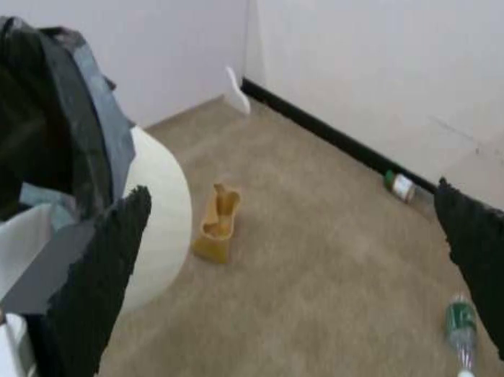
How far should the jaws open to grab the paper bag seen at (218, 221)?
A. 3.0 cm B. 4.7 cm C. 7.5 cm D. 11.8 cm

C

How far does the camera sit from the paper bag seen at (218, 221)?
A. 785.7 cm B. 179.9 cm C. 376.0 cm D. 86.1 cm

D

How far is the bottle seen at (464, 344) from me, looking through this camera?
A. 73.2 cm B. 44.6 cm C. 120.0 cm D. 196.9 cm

A

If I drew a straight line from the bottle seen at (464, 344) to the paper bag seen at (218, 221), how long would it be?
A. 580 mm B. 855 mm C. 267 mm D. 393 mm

A

